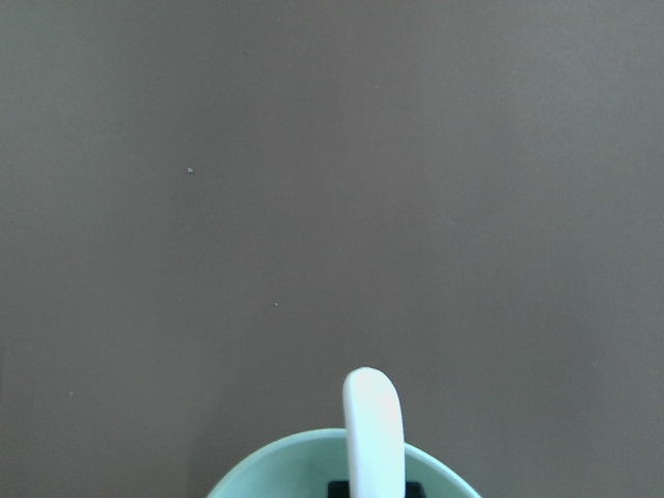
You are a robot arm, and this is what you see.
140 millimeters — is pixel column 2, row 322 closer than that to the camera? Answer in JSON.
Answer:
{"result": false}
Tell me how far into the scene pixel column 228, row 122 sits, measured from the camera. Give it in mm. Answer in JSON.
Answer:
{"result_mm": 280}
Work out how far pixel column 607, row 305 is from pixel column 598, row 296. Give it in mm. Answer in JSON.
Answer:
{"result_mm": 6}
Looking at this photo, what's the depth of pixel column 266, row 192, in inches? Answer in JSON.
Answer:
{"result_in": 10.5}
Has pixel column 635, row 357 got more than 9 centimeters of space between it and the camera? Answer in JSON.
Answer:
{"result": true}
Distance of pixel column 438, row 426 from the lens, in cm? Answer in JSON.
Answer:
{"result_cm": 22.5}
